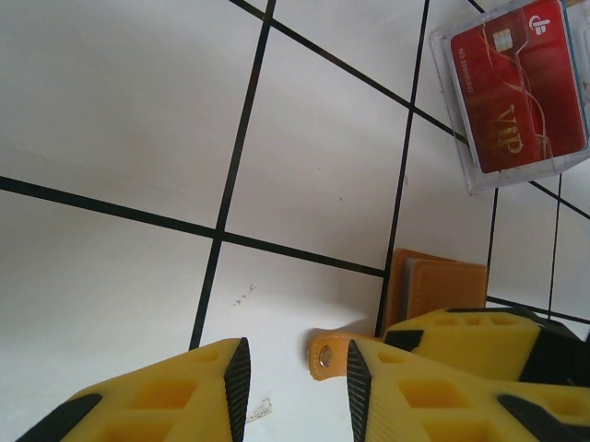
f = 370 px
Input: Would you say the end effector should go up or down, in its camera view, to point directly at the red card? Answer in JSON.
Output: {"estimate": "up"}
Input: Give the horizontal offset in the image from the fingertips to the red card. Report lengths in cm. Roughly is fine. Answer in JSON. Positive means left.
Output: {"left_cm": -13}
